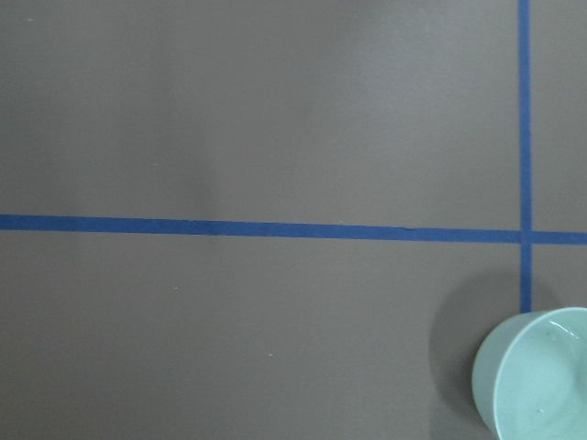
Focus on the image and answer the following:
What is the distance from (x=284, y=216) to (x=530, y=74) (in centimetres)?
22.6

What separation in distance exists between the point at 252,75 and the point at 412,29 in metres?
0.126

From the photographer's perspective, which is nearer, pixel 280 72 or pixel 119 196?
pixel 119 196

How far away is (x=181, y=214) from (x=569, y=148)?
301mm

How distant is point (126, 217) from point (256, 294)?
0.098 m

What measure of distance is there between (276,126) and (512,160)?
7.18 inches

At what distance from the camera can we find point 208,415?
0.275 meters

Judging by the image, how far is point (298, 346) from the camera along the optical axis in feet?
0.943

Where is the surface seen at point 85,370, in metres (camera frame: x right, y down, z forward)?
(-0.129, 0.093, 0.264)

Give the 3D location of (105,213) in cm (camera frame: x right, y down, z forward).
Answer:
(-12.0, -0.6, 27.2)

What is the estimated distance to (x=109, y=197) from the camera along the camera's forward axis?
273mm

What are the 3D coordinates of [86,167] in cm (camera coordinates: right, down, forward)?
(-13.2, -3.5, 27.2)

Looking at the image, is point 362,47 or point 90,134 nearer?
point 90,134

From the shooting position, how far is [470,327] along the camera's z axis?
12.18 inches

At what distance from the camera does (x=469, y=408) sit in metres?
0.305

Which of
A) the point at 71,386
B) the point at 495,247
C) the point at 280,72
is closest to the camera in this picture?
the point at 71,386

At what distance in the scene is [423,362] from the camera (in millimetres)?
301

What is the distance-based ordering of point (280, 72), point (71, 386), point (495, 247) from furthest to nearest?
point (495, 247) > point (280, 72) > point (71, 386)

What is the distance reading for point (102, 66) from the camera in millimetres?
278

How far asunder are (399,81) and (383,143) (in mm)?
49

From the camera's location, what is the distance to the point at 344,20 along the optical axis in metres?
0.308

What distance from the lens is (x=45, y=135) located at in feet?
0.882

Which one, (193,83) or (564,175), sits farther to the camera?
(564,175)
